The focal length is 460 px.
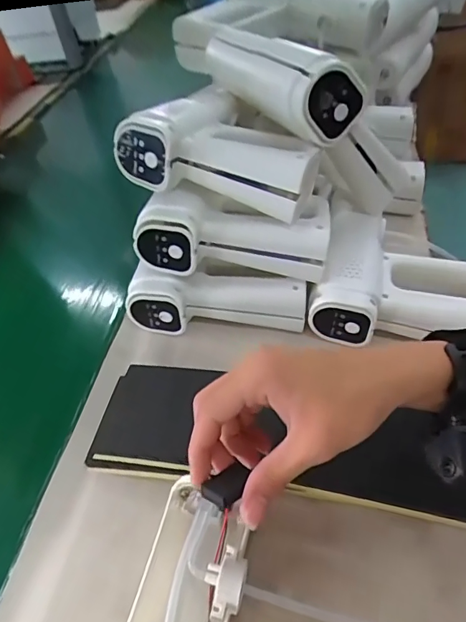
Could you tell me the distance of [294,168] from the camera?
1.252 ft

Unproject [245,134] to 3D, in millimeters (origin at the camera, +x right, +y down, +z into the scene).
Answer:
(13, -176, 458)

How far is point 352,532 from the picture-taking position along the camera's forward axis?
33.0 cm

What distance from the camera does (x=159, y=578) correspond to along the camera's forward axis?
0.31 meters

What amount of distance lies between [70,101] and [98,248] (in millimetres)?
469

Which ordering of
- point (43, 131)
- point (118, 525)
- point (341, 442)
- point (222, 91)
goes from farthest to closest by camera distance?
point (43, 131), point (222, 91), point (118, 525), point (341, 442)

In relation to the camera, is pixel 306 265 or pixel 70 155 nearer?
pixel 306 265

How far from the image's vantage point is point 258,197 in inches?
15.80

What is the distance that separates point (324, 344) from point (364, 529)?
0.606 feet

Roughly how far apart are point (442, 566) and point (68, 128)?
122.7 cm

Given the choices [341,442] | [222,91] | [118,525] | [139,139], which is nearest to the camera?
[341,442]

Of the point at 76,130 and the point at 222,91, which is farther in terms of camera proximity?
the point at 76,130

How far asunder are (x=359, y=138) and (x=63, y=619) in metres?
0.45

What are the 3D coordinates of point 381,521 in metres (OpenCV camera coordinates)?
(0.107, 0.151, 0.330)

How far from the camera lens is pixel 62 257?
146.5 cm

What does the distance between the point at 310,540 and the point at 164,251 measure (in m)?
0.27

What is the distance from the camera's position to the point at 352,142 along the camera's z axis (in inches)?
16.84

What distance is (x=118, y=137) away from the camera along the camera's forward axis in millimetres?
414

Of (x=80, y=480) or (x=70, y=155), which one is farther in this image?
(x=70, y=155)

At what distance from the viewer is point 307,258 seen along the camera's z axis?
42.0 centimetres

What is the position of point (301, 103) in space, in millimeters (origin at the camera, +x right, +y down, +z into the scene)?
(56, -168, 371)

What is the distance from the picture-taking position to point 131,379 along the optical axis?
1.444ft

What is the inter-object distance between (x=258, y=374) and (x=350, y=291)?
0.18 meters
